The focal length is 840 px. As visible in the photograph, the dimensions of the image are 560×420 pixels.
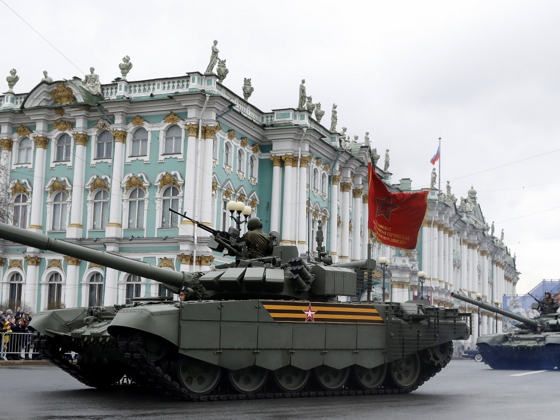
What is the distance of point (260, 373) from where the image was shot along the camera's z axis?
46.4 ft

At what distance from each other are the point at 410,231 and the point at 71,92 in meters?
21.7

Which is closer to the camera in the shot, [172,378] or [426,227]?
[172,378]

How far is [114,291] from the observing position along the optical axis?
4046 cm

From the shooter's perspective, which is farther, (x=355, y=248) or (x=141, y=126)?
(x=355, y=248)

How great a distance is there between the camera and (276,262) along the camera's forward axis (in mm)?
14816

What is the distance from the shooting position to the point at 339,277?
50.8 feet

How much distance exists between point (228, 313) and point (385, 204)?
650 inches

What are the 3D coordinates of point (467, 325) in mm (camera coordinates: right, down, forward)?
(3996, 2451, 17913)

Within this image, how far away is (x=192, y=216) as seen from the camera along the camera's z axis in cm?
3824

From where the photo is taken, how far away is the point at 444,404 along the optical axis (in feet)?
44.6

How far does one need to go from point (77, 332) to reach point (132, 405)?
2019 mm

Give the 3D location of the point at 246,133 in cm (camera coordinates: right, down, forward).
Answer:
(-176, -401, 4421)

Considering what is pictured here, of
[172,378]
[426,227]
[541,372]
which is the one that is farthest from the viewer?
[426,227]

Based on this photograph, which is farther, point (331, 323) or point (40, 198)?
point (40, 198)

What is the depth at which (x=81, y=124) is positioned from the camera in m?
42.8

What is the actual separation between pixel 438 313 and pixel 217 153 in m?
25.3

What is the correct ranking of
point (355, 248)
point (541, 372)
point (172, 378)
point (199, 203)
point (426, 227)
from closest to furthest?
point (172, 378)
point (541, 372)
point (199, 203)
point (355, 248)
point (426, 227)

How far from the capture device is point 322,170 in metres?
49.3

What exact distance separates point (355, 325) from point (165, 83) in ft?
92.3

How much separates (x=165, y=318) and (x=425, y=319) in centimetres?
616

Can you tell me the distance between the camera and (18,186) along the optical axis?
44.0 metres

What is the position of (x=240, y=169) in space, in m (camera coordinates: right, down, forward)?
(-2.03, -2.09, 43.60)
